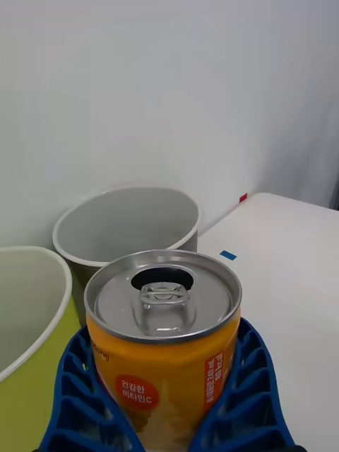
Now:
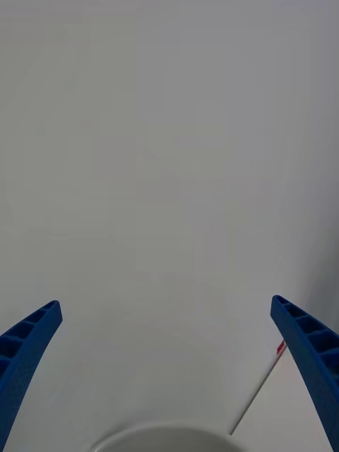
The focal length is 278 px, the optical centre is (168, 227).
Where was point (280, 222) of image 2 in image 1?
[237, 86]
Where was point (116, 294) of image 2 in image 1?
[104, 105]
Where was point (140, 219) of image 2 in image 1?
[116, 59]
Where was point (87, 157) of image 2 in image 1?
[79, 11]
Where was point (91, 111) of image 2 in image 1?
out of view
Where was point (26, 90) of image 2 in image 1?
out of view
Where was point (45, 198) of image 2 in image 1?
[59, 34]
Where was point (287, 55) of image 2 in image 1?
out of view
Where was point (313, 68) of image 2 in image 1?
out of view
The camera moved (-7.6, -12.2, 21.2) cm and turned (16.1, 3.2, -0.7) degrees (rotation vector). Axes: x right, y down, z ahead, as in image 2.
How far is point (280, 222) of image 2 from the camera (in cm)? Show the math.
Same point in image 1: (237, 86)
Lens distortion: small
Corrected for the turn = (237, 86) rotated by (-16.1, -3.2, 0.7) degrees = (216, 176)
Disparity in x = 216 - 280 = -64 px
Pixels from centre = 216 - 168 = 48 px
Depth = (focal length * move right - pixels from centre * move ahead) / disparity = (278 * (-7.6) - 48 * 21.2) / (-64) = (-2112.8 - 1017.6) / (-64) = -3130.4 / (-64) = 48.9 cm
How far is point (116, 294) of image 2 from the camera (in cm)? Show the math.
Same point in image 1: (104, 105)
Lens distortion: small
Corrected for the turn = (104, 105) rotated by (-16.1, -3.2, 0.7) degrees = (94, 188)
Disparity in y = 188 - 294 = -106 px
Pixels from centre = 188 - 227 = -39 px
Depth = (focal length * move down - pixels from centre * move ahead) / disparity = (278 * (-12.2) - (-39) * 21.2) / (-106) = (-3391.6 - (-826.8)) / (-106) = -2564.8 / (-106) = 24.2 cm
